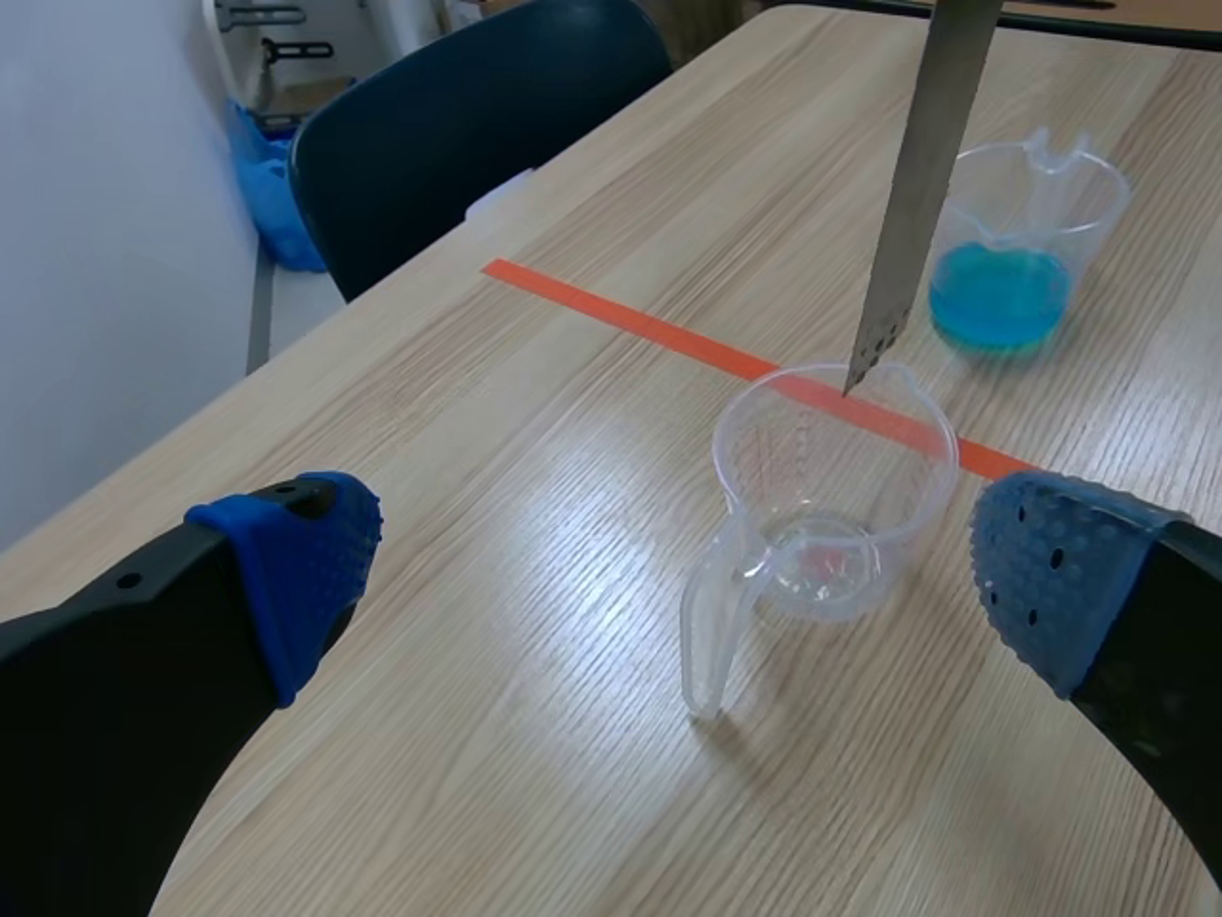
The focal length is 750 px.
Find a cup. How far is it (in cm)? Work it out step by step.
Location: (1028, 211)
Edges: (951, 337), (1056, 157)
Size in the image = √((1056 - 951)² + (337 - 157)²) = 208 px
Physical size ≈ 11.5 cm
Distance from the camera = focal length × physical size / size in the image = 750 × 11.5 / 208 = 41.5 cm
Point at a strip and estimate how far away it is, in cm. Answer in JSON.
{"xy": [875, 419], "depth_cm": 33.8}
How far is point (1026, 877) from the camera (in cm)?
26.6
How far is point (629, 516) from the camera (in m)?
0.394
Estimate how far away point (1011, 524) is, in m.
0.097
